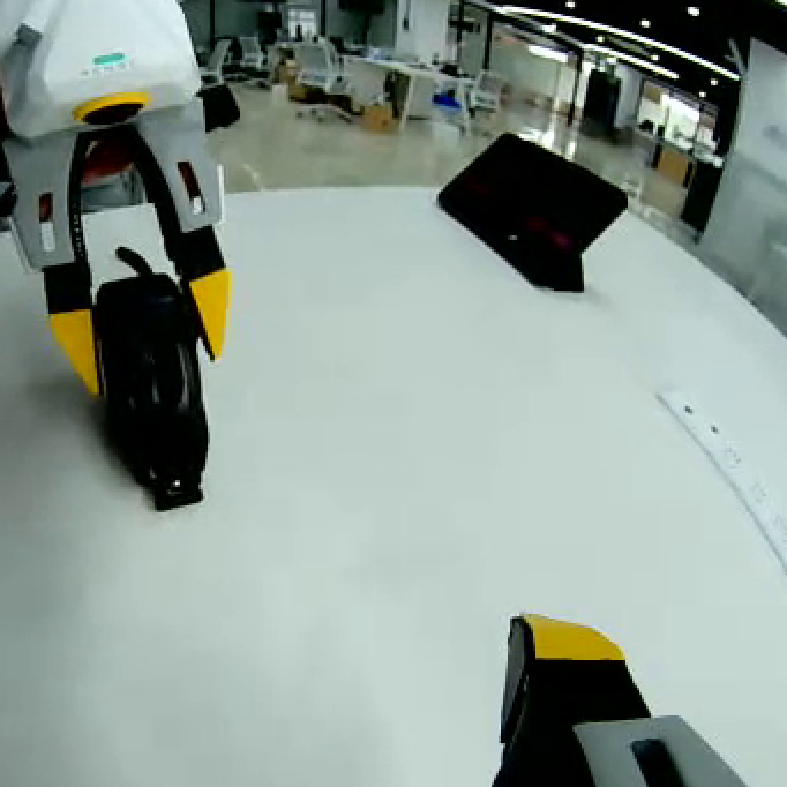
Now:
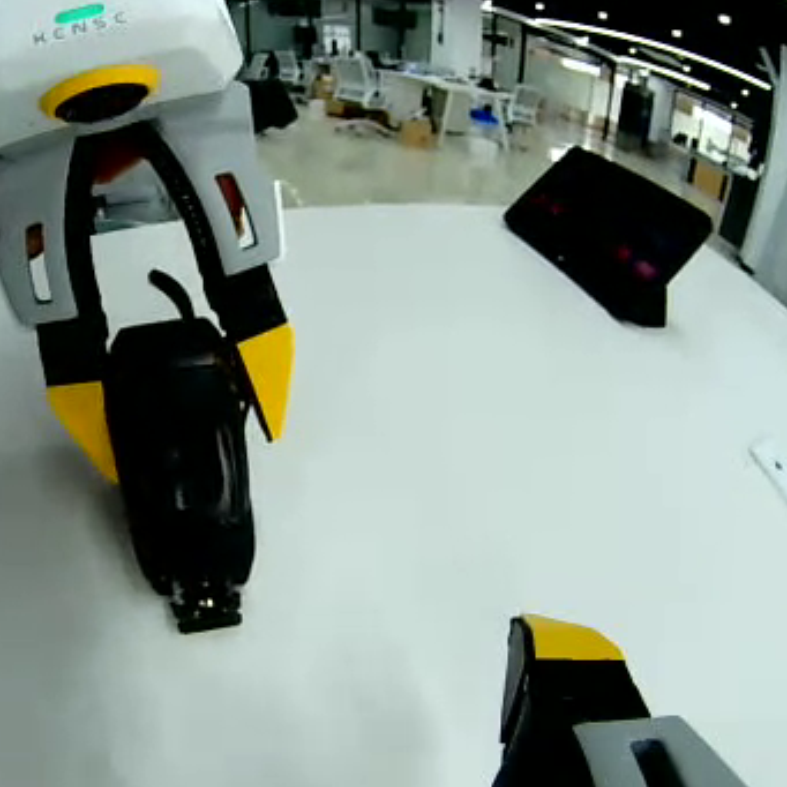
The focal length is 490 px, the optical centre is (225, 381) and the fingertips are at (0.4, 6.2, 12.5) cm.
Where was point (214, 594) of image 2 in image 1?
[181, 477]
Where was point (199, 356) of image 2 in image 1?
[162, 297]
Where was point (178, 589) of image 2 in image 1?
[153, 472]
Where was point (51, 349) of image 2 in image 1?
[54, 286]
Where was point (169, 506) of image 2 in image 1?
[147, 400]
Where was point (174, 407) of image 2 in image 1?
[145, 329]
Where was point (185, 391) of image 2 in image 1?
[154, 318]
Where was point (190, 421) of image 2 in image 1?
[156, 335]
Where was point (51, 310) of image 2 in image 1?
[56, 256]
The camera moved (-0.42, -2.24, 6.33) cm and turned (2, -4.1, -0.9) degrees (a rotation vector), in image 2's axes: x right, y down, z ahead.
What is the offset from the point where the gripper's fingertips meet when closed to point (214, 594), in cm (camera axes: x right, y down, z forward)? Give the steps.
In image 1: (181, 477)
Lens distortion: too large to triangulate
Depth by eye ≈ 16.4 cm
Right of the camera ≈ -0.4 cm
Down from the camera ≈ 7.6 cm
From the fingertips = (right, down, depth) − fingertips = (-0.4, 7.6, 16.4) − (0.4, 6.2, 12.5) = (-0.8, 1.4, 3.9) cm
Between the fingers? no
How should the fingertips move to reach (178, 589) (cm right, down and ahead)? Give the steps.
In image 1: (153, 472)
Lens distortion: too large to triangulate
Depth by eye ≈ 16.4 cm
Right of the camera ≈ -1.7 cm
Down from the camera ≈ 7.5 cm
From the fingertips = (right, down, depth) − fingertips = (-1.7, 7.5, 16.4) − (0.4, 6.2, 12.5) = (-2.1, 1.3, 3.9) cm
Between the fingers? no
